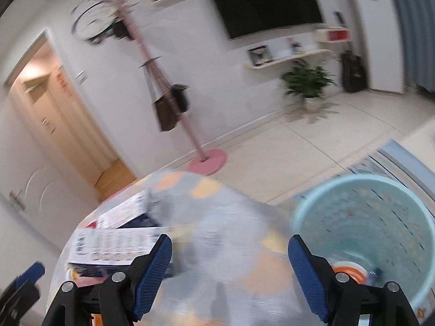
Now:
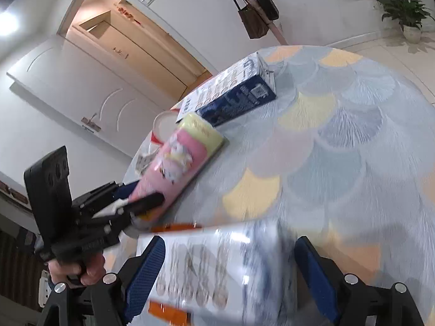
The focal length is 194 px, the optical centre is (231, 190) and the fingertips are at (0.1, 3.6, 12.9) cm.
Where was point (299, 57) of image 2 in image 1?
[178, 186]
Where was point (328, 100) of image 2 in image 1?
[189, 230]
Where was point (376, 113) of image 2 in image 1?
[219, 238]
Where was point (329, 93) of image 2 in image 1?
[191, 223]
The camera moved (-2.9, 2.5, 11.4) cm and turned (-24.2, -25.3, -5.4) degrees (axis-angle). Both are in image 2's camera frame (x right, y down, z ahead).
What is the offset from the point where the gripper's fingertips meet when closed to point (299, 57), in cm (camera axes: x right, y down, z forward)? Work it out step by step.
Match in image 1: (178, 186)
Lens distortion: too large to triangulate
Depth by eye: about 19.9 cm
Right of the camera: about 8.9 cm
Down from the camera: about -17.6 cm
Offset = (right, down, depth) - fingertips = (8.9, -17.6, 19.9) - (0.1, 3.6, 12.9) = (8.8, -21.2, 7.0) cm
Between the fingers? no
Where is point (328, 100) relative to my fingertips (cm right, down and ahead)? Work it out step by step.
Match in image 1: (189, 230)
Lens distortion: too large to triangulate
Depth by eye: about 15.2 cm
Right of the camera: about 9.1 cm
Down from the camera: about -8.5 cm
Offset = (right, down, depth) - fingertips = (9.1, -8.5, 15.2) - (0.1, 3.6, 12.9) = (9.0, -12.1, 2.3) cm
Between the fingers? no
